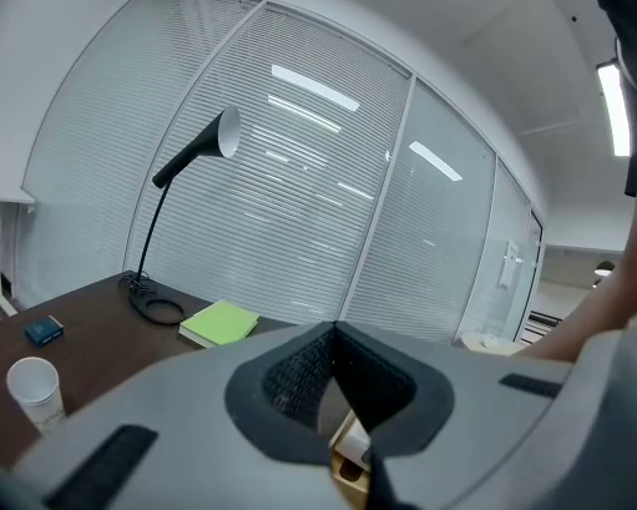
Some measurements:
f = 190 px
measured depth of point 445,207 (centimeters):
100.4
3D dist point 249,292 to point 375,77 (centimeters):
130.6
lens-to-point 183,112 distance (centimeters):
58.4
point 289,135 depth from viewpoint (centimeters):
72.2
range point 183,112 to point 225,291 (centimeters):
79.2
point 268,253 distance from viewpoint (centimeters):
78.4
viewer distance to point 249,292 (centimeters):
78.7
